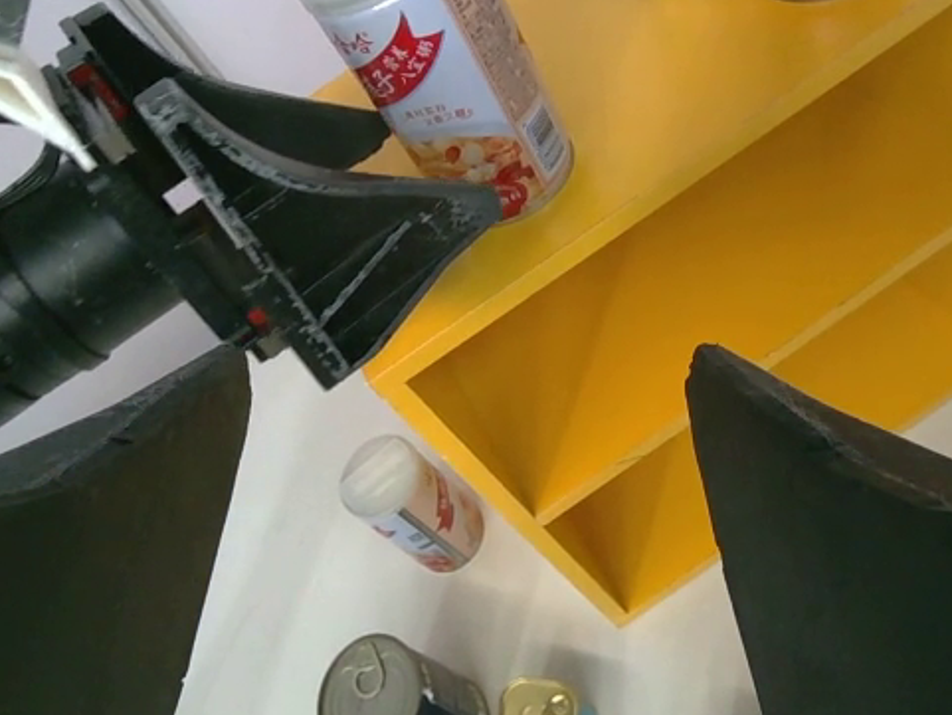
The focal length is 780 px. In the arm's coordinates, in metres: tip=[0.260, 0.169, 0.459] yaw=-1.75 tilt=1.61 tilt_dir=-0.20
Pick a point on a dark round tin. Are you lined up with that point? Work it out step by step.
Dark round tin: at (402, 698)
Spot straight below the gripper: below the image
Error right in the image ≈ -0.211 m
Error up in the image ≈ 0.030 m
Image right, in the arm's axes = (cos(yaw), sin(yaw)) = (cos(-1.75), sin(-1.75)) = (-0.178, -0.984)
Image up, in the arm's axes = (-sin(yaw), cos(yaw)) = (0.984, -0.178)
Move = error right × image right + error up × image up = -0.211 × (-0.178, -0.984) + 0.030 × (0.984, -0.178) = (0.067, 0.202) m
Target = tip + move = (0.260, 0.169) + (0.067, 0.202) = (0.327, 0.371) m
Length of the move = √(0.067² + 0.202²) = 0.213 m
Lined up (within 0.02 m)? 0.213 ≥ 0.02, so no
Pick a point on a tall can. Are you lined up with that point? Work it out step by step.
Tall can: at (412, 504)
Spot straight below the gripper: below the image
Error right in the image ≈ -0.211 m
Error up in the image ≈ 0.158 m
Image right, in the arm's axes = (cos(yaw), sin(yaw)) = (cos(-1.75), sin(-1.75)) = (-0.178, -0.984)
Image up, in the arm's axes = (-sin(yaw), cos(yaw)) = (0.984, -0.178)
Move = error right × image right + error up × image up = -0.211 × (-0.178, -0.984) + 0.158 × (0.984, -0.178) = (0.193, 0.179) m
Target = tip + move = (0.260, 0.169) + (0.193, 0.179) = (0.453, 0.348) m
Length of the move = √(0.193² + 0.179²) = 0.263 m
Lined up (within 0.02 m)? 0.263 ≥ 0.02, so no
